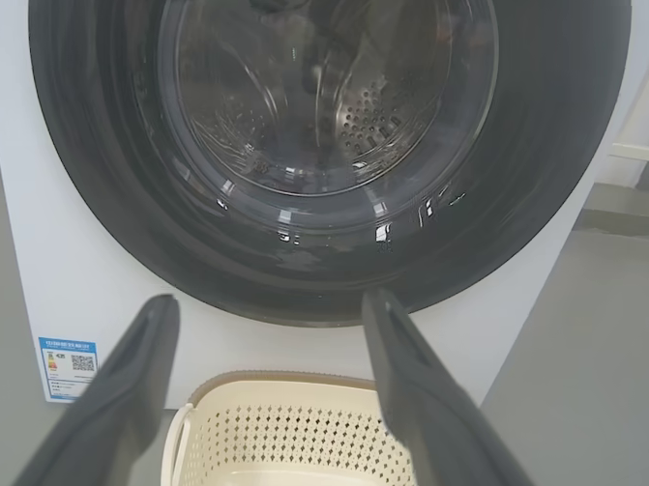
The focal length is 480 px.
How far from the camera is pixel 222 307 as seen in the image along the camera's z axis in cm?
47.2

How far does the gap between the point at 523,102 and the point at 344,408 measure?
378 millimetres

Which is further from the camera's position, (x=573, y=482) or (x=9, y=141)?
(x=573, y=482)

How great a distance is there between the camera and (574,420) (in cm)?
72.1

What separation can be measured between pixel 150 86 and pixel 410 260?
287 mm

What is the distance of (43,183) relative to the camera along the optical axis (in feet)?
1.371

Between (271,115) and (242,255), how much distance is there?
139 mm

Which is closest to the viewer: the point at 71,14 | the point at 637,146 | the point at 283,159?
the point at 71,14

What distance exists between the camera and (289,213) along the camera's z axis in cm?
48.4

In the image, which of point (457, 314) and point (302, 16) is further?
point (457, 314)

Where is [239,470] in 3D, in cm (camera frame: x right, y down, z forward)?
(-10.2, 27.3, 56.8)

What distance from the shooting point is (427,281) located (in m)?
0.463

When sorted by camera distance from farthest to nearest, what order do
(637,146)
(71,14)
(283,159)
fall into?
1. (637,146)
2. (283,159)
3. (71,14)

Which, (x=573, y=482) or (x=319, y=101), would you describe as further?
(x=573, y=482)

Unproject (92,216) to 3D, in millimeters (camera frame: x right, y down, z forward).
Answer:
(-227, -24, 441)

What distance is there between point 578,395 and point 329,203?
1.811 feet

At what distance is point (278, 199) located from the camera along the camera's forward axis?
18.85 inches

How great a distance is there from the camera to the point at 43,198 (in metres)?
0.426

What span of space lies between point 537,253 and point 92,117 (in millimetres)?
462

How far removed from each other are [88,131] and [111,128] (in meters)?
0.019

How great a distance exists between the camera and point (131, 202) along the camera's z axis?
41.2 cm

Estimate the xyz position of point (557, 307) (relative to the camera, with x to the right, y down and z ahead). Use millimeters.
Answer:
(455, 128, 968)

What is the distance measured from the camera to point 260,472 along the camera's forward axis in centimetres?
57.5
